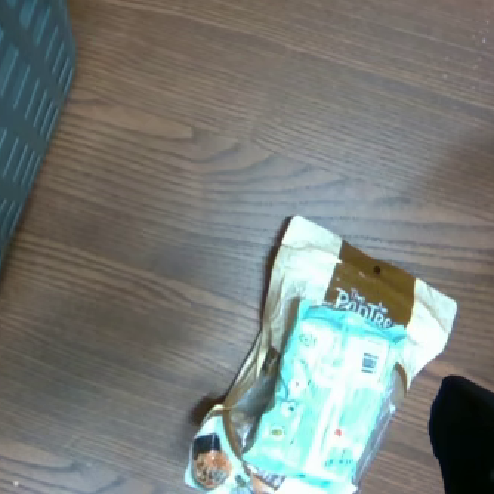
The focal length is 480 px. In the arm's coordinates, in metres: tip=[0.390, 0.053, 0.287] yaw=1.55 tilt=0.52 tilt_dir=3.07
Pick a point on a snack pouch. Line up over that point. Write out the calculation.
Snack pouch: at (357, 318)
Spot straight below the gripper: (180, 295)
Error right in the picture ≈ 0.127 m
Error up in the picture ≈ -0.013 m
Picture right, in the arm's axes = (cos(yaw), sin(yaw)) = (cos(1.55), sin(1.55)) = (0.021, 1.000)
Picture up, in the arm's axes = (-sin(yaw), cos(yaw)) = (-1.000, 0.021)
Move = error right × picture right + error up × picture up = 0.127 × (0.021, 1.000) + (-0.013) × (-1.000, 0.021) = (0.016, 0.127) m
Goal = tip + move = (0.390, 0.053) + (0.016, 0.127) = (0.406, 0.180) m
Length of the move = √(0.016² + 0.127²) = 0.128 m
Already lined up (within 0.02 m)? 0.128 ≥ 0.02, so no
